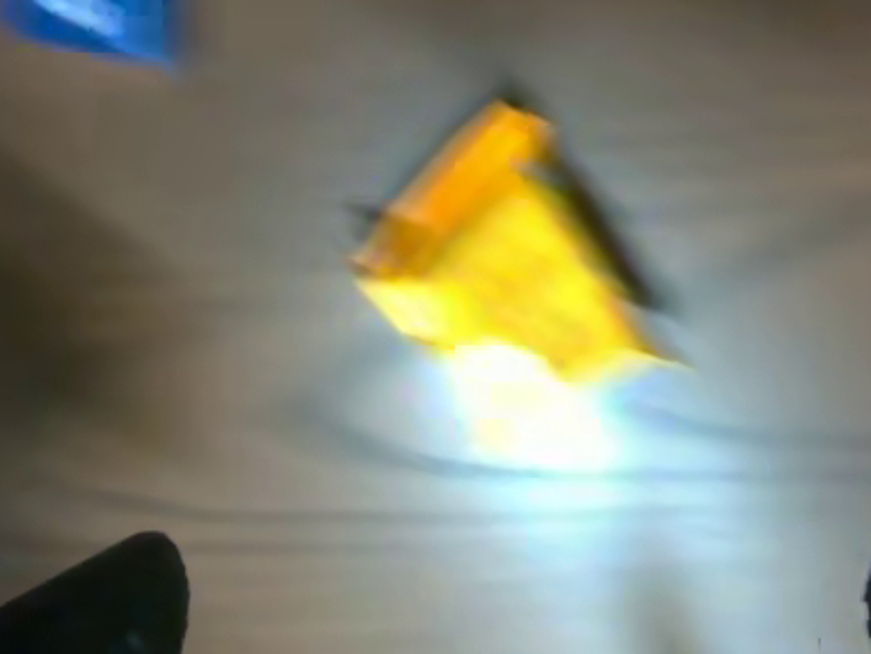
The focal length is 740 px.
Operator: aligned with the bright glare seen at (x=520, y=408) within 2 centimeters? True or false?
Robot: false
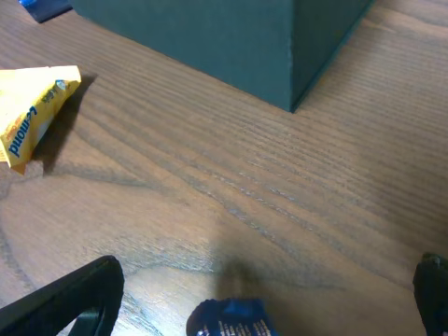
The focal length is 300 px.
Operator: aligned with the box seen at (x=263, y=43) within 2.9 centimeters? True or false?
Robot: false
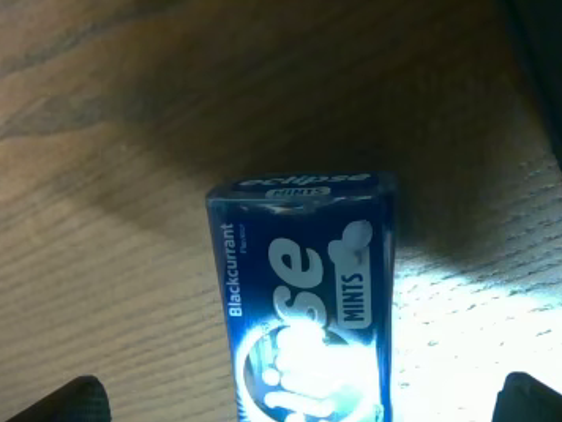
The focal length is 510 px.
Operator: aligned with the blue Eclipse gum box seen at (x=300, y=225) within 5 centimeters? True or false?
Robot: true
